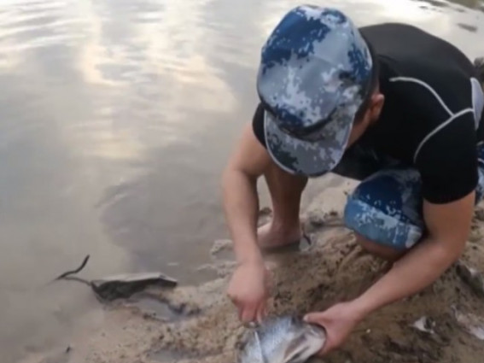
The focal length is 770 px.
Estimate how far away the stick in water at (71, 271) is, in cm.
325.8
